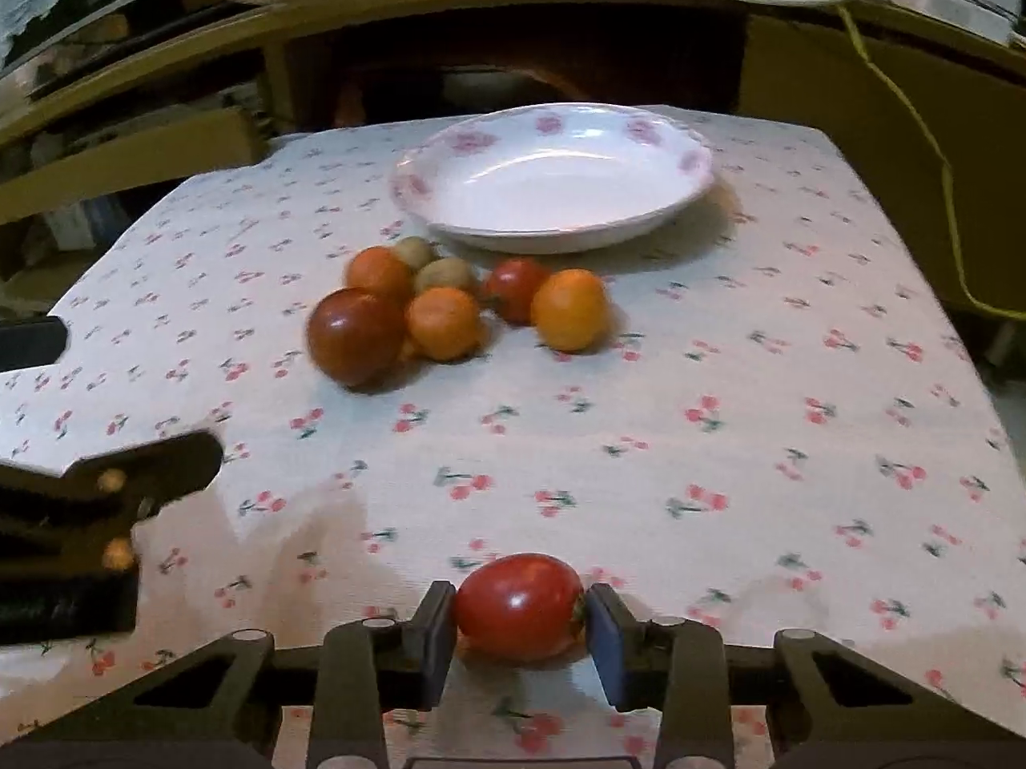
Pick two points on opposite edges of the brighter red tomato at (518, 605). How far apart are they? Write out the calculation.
Physical size ≈ 2.5 cm
Edge pixels: (518, 554), (518, 661)
Apparent size = 661 - 554 = 107 px
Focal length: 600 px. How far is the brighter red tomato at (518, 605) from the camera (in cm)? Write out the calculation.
Distance from the camera = focal length × physical size / apparent size = 600 × 2.5 / 107 = 14.0 cm
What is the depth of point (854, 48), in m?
0.325
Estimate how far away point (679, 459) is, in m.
0.199
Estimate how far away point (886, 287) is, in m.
0.250
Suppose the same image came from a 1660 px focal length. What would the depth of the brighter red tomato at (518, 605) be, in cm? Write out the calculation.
Distance from the camera = focal length × physical size / apparent size = 1660 × 2.5 / 107 = 38.8 cm
